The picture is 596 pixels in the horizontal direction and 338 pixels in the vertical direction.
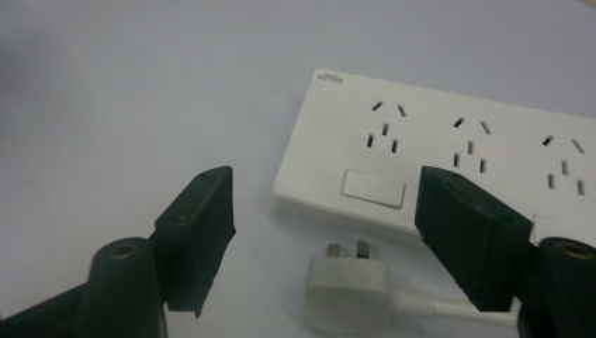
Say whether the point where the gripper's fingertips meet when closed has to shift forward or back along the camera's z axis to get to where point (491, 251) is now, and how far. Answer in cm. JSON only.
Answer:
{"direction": "back", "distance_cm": 4.4}

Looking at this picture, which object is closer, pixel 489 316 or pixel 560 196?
pixel 489 316

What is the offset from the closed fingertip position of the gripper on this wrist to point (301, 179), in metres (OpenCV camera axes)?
(-0.007, -0.001, 0.043)

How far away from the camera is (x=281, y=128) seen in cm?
19.8

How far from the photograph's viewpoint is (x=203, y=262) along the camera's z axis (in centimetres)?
7.2

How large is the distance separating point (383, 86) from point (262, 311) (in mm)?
139

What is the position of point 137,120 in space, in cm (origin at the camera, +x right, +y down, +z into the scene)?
(-11.0, -3.3, 20.8)

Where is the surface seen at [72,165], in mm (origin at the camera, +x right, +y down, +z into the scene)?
(-145, -2, 195)

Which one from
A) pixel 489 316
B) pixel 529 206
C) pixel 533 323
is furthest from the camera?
pixel 529 206

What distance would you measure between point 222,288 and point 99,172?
0.110 m

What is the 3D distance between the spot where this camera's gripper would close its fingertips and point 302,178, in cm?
4.4

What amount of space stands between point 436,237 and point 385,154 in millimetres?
75

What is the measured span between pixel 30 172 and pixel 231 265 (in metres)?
0.149

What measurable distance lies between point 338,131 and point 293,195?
0.043m

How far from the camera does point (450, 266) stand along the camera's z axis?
83 mm

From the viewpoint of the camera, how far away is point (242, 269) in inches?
6.32

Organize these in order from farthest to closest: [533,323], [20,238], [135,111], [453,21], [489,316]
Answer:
[453,21]
[135,111]
[20,238]
[489,316]
[533,323]

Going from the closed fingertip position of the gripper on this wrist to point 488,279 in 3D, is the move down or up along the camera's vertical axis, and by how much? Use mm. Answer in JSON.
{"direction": "down", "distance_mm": 19}

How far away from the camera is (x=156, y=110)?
0.211 metres

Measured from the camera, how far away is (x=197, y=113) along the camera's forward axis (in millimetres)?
207

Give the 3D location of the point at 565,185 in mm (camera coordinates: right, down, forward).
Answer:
(129, 8, 145)

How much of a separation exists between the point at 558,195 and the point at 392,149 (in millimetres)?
79

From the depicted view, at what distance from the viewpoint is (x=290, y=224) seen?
6.68 inches

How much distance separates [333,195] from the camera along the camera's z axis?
0.494ft

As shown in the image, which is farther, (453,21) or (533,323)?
(453,21)

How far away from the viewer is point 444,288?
0.495 feet

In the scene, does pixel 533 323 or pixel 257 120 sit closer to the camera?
pixel 533 323
